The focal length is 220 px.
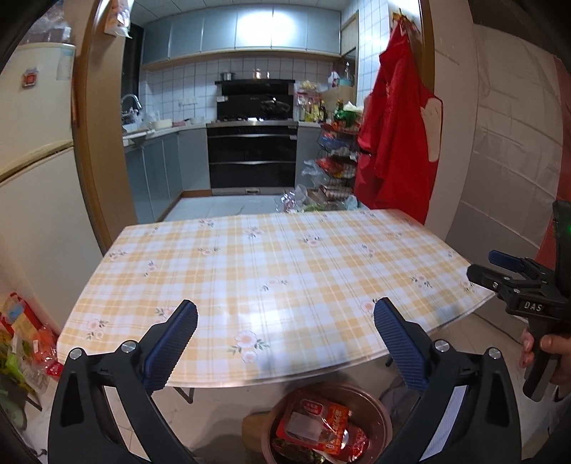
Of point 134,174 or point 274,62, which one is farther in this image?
point 274,62

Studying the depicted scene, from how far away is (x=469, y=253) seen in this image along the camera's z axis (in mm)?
908

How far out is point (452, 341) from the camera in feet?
2.633

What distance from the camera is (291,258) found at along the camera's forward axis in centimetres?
59.0

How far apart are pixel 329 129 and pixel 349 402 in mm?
1728

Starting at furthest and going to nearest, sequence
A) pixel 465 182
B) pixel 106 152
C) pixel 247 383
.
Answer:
pixel 465 182
pixel 106 152
pixel 247 383

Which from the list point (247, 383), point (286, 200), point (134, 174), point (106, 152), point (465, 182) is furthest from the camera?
point (286, 200)

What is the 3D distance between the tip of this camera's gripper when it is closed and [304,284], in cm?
38.7

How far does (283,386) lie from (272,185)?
1964 millimetres

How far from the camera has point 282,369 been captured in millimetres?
322

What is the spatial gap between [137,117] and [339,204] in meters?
2.479

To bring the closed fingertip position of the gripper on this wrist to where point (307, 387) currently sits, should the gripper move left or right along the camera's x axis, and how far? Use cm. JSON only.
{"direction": "right", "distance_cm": 5.0}

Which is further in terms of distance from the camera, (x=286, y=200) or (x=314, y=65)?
(x=314, y=65)

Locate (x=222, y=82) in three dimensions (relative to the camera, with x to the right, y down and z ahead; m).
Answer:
(-0.693, -1.758, 1.978)

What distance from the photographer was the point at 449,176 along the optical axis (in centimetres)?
85.4

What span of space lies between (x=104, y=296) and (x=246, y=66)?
2.719 meters

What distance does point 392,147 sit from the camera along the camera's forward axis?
2.554 ft

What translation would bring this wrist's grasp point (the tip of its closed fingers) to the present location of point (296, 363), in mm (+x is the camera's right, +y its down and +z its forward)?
(22, 183, 202)

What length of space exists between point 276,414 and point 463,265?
2.358ft

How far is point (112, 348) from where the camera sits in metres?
0.296

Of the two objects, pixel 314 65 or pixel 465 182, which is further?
pixel 314 65

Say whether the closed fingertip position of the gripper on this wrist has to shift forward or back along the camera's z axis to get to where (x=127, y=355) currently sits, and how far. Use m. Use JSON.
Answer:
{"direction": "back", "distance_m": 0.071}

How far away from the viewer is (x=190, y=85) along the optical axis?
2.046 metres

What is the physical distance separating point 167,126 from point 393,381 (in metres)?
2.701

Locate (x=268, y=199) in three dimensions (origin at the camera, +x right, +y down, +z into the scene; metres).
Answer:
(-0.157, -0.385, 2.235)

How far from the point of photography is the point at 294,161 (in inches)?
85.87

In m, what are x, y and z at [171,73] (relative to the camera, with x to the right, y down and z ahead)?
(-1.414, -2.051, 1.909)
